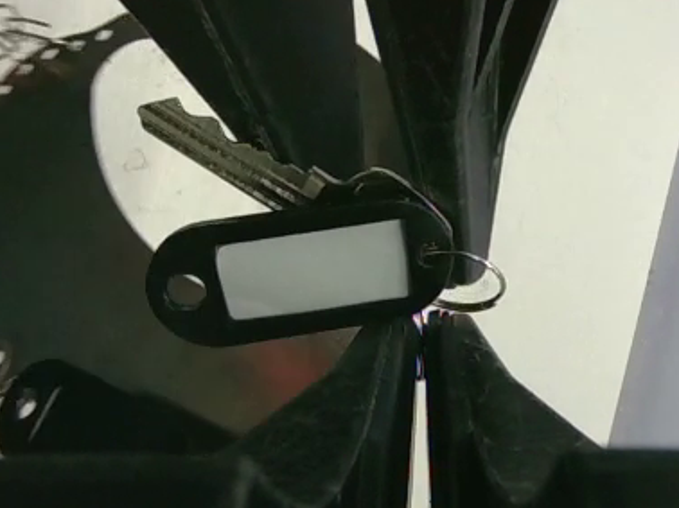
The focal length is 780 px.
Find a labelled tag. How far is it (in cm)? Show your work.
Position in the image: (304, 270)
Edges: (290, 211), (308, 333)
Span in the image = √((308 - 290)² + (333 - 211)²) = 123 px
True span ≈ 2.0 cm
Depth = focal length · true span / span in the image = 780 · 2.0 / 123 = 12.7 cm
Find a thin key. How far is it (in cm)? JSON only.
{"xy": [279, 183], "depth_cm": 12.9}
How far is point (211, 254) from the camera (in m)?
0.119
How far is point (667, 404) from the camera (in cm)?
78.8
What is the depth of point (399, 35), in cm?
10.4
